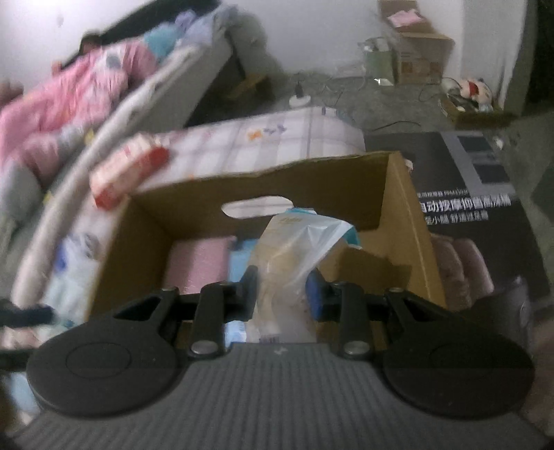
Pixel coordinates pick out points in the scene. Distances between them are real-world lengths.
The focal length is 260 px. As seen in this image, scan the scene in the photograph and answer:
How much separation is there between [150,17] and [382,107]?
1659mm

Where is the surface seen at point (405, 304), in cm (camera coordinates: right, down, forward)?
(4.2, 3.0, 7.6)

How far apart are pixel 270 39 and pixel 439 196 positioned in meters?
1.605

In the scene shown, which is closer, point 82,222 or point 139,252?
point 139,252

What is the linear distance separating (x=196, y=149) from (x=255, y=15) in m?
1.433

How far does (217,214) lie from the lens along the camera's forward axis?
27.9cm

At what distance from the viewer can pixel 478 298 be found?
0.832ft

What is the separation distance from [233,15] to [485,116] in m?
1.510

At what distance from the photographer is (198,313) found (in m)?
0.072

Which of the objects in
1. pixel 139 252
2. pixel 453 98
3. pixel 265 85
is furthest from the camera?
pixel 265 85

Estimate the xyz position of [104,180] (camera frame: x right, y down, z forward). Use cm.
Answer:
(-34.0, -6.5, 41.4)

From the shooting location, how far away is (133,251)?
0.853 ft

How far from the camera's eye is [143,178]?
463mm

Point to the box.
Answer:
[404,208]

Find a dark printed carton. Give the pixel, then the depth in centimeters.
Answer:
[467,193], 34.7 centimeters

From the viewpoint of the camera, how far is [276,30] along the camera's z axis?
1.387m

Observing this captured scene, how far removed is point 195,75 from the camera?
1.060 meters

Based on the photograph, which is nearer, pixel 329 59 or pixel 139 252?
pixel 139 252

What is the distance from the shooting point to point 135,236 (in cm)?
26.6
